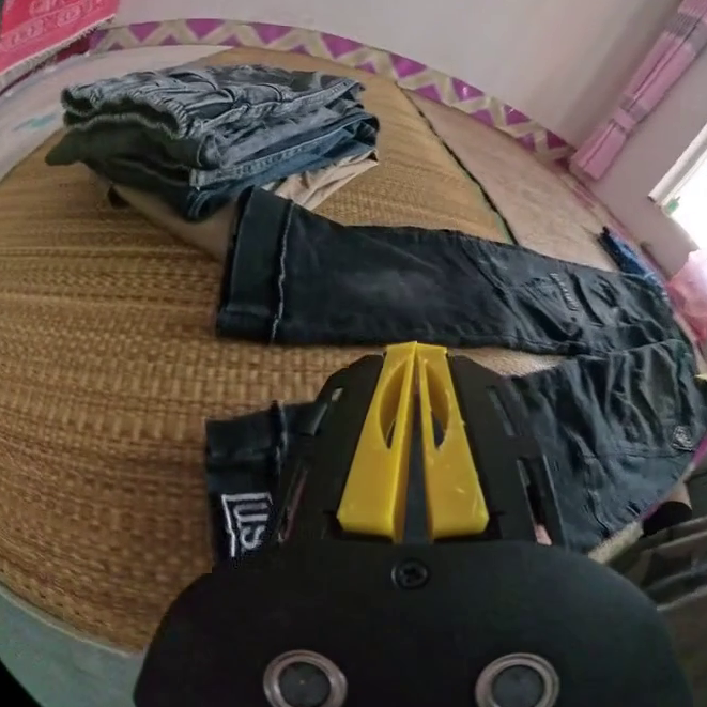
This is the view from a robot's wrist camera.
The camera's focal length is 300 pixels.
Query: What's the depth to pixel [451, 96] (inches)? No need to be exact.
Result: About 111 in
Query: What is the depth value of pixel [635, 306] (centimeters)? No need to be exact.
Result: About 120 cm
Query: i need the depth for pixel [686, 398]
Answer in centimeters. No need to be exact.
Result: About 83 cm
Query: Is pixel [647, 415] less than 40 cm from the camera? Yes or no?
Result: No
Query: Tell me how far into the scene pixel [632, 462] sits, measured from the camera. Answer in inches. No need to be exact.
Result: About 23 in
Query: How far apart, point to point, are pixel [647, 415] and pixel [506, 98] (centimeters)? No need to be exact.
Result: About 429 cm
